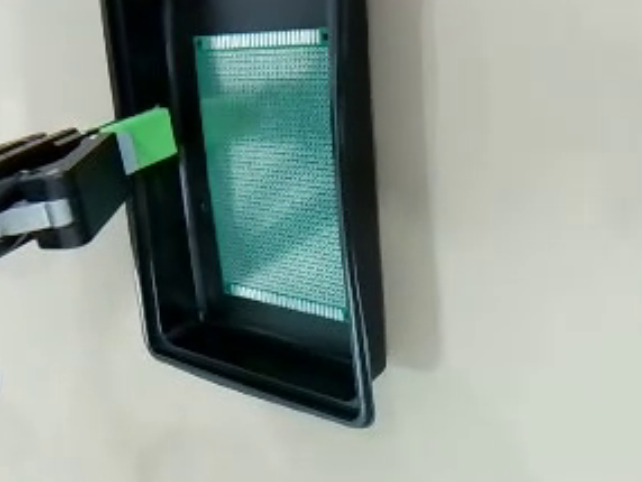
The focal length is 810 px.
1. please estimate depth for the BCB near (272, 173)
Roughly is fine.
13 in.
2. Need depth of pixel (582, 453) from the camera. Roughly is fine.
Maybe 11 in.
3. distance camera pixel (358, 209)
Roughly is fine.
About 11 in.
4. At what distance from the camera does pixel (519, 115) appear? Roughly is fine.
Depth: 10 in.
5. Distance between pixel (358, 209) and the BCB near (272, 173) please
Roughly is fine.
3 in or so.
